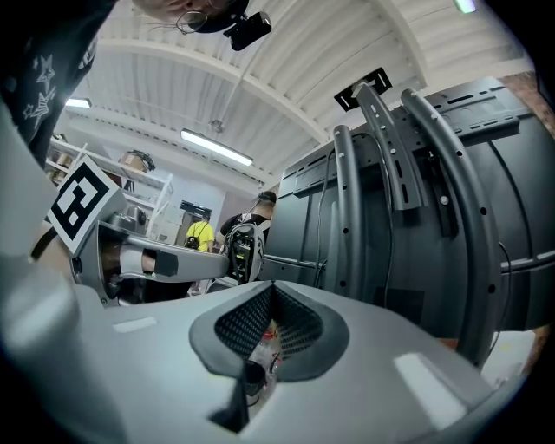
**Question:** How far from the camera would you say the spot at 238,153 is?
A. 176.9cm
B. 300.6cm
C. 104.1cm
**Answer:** A

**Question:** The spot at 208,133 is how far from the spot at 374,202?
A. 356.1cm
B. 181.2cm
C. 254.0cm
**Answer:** C

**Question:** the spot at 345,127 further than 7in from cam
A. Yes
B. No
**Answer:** A

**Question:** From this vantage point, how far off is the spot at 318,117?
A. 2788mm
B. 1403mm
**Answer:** B

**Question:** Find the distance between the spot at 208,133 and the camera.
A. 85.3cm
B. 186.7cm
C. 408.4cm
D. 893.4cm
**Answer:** B

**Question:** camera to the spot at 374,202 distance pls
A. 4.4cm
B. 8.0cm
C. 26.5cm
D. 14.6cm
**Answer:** C

